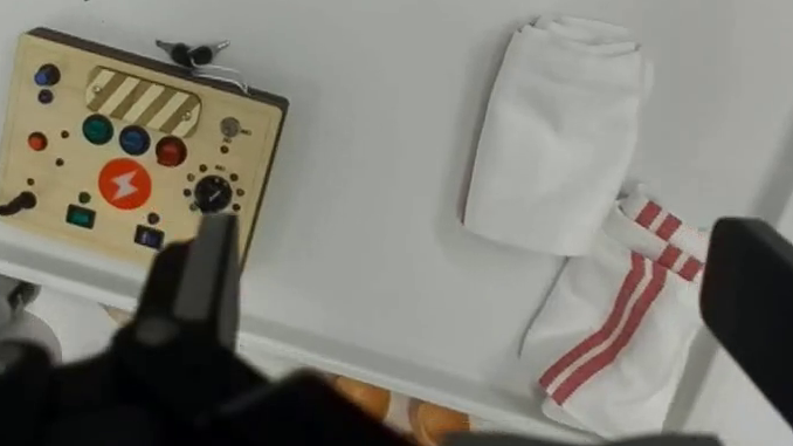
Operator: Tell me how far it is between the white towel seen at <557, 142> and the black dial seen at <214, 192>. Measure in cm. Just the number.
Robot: 23.9
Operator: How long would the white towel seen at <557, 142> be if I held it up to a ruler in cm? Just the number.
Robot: 15.8
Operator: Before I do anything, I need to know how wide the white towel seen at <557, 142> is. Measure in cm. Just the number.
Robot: 9.7
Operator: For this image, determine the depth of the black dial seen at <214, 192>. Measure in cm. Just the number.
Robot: 61.5
